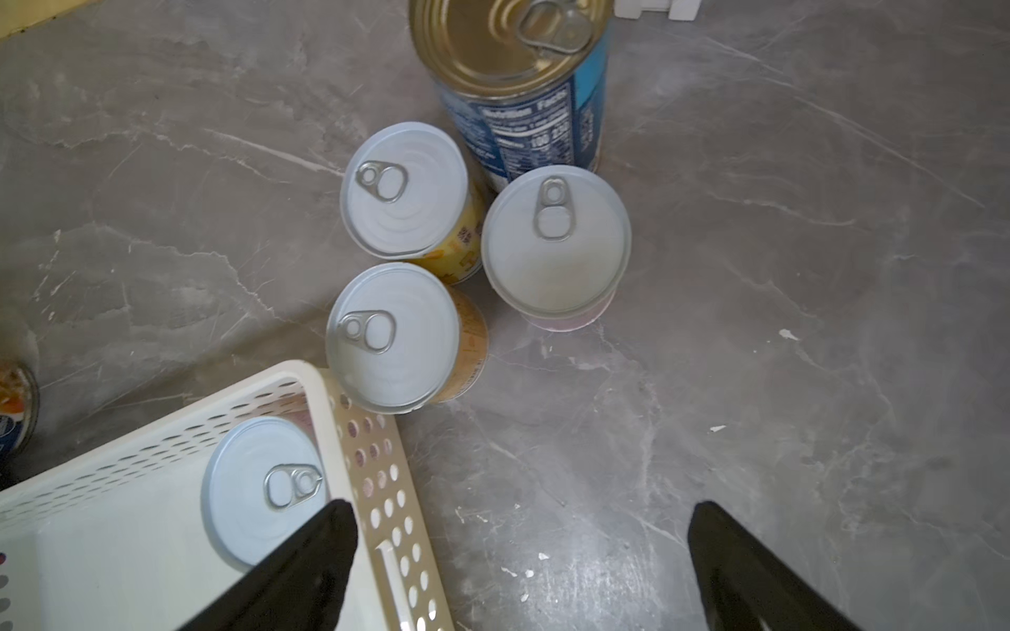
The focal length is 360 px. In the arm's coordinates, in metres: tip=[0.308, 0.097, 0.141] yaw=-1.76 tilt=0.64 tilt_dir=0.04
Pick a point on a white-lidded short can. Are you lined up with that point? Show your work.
White-lidded short can: pixel (555, 244)
Going straight down, the gripper lands at: (552, 436)
Gap right in the picture ~ 0.007 m
Gap up in the picture ~ 0.099 m
Picture right, in the arm's axes = (cos(yaw), sin(yaw)) = (cos(-1.76), sin(-1.76)) = (-0.188, -0.982)
Picture up, in the arm's axes = (-sin(yaw), cos(yaw)) = (0.982, -0.188)
Move = gap right * picture right + gap up * picture up = 0.007 * (-0.188, -0.982) + 0.099 * (0.982, -0.188) = (0.096, -0.025) m
New position = tip + move = (0.308, 0.097) + (0.096, -0.025) = (0.404, 0.072) m
Length of the move = sqrt(0.096**2 + (-0.025)**2) = 0.099 m
Lined up (within 0.02 m)? 0.099 >= 0.02, so no
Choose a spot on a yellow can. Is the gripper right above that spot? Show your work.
Yellow can: pixel (412, 200)
Going straight down, the gripper lands at: (552, 436)
Gap right in the picture ~ -0.072 m
Gap up in the picture ~ 0.127 m
Picture right, in the arm's axes = (cos(yaw), sin(yaw)) = (cos(-1.76), sin(-1.76)) = (-0.188, -0.982)
Picture up, in the arm's axes = (-sin(yaw), cos(yaw)) = (0.982, -0.188)
Move = gap right * picture right + gap up * picture up = -0.072 * (-0.188, -0.982) + 0.127 * (0.982, -0.188) = (0.138, 0.047) m
New position = tip + move = (0.308, 0.097) + (0.138, 0.047) = (0.446, 0.144) m
Length of the move = sqrt(0.138**2 + 0.047**2) = 0.146 m
Lined up (within 0.02 m)? 0.146 >= 0.02, so no
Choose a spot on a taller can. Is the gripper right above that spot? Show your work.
Taller can: pixel (513, 58)
Going straight down, the gripper lands at: (552, 436)
Gap right in the picture ~ -0.006 m
Gap up in the picture ~ 0.157 m
Picture right, in the arm's axes = (cos(yaw), sin(yaw)) = (cos(-1.76), sin(-1.76)) = (-0.188, -0.982)
Picture up, in the arm's axes = (-sin(yaw), cos(yaw)) = (0.982, -0.188)
Move = gap right * picture right + gap up * picture up = -0.006 * (-0.188, -0.982) + 0.157 * (0.982, -0.188) = (0.155, -0.024) m
New position = tip + move = (0.308, 0.097) + (0.155, -0.024) = (0.463, 0.073) m
Length of the move = sqrt(0.155**2 + (-0.024)**2) = 0.157 m
Lined up (within 0.02 m)? 0.157 >= 0.02, so no
